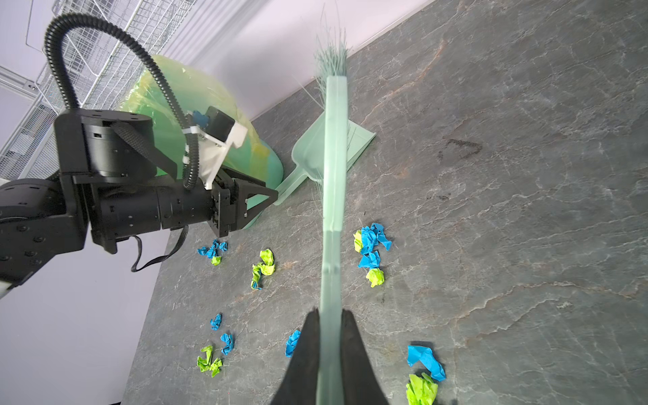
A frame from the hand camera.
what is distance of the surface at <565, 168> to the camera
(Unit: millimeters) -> 226
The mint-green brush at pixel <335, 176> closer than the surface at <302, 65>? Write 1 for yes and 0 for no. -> 1
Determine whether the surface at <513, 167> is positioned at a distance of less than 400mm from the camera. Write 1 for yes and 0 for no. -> 1
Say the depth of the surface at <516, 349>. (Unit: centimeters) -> 20.5
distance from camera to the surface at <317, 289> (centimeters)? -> 35.0
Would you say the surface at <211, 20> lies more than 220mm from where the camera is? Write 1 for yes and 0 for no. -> 1
